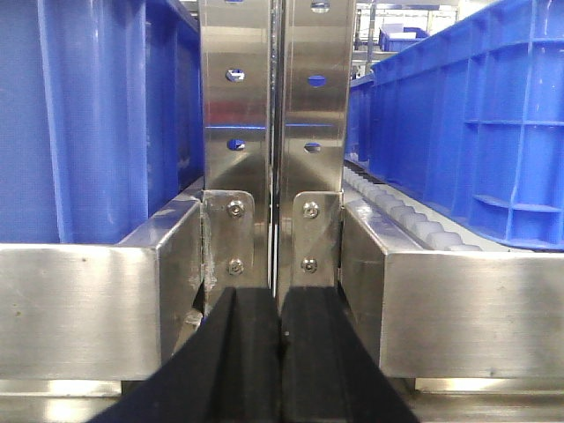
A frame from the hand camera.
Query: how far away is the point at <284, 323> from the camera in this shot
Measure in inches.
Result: Roughly 3.5 inches from the viewpoint.
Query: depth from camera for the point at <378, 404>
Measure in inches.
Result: Depth: 2.6 inches.
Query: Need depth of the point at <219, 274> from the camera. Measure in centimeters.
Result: I'd say 33.2 centimeters.
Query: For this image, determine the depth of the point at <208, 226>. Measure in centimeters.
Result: Looks like 32.7 centimeters.
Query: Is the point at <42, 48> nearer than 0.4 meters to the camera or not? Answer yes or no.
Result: Yes.
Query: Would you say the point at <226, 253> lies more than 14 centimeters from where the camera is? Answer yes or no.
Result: Yes.
